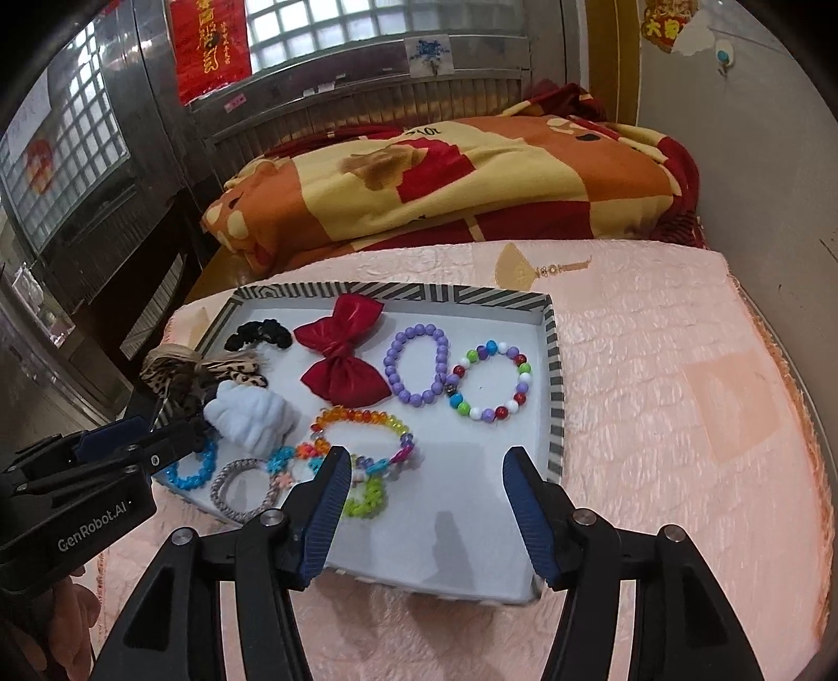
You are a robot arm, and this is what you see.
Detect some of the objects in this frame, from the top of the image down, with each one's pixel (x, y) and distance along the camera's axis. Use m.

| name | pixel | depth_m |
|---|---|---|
| orange yellow blanket | [537, 168] | 0.265 |
| black scrunchie | [270, 331] | 0.283 |
| multicolored bead bracelet | [390, 362] | 0.260 |
| leopard print bow | [178, 375] | 0.231 |
| red bow | [341, 378] | 0.244 |
| multicolored bead bracelet | [456, 401] | 0.233 |
| multicolored bead bracelet | [208, 457] | 0.227 |
| multicolored bead bracelet | [277, 464] | 0.215 |
| gray braided hair tie | [233, 469] | 0.220 |
| multicolored bead bracelet | [369, 471] | 0.203 |
| white shallow box | [447, 527] | 0.187 |

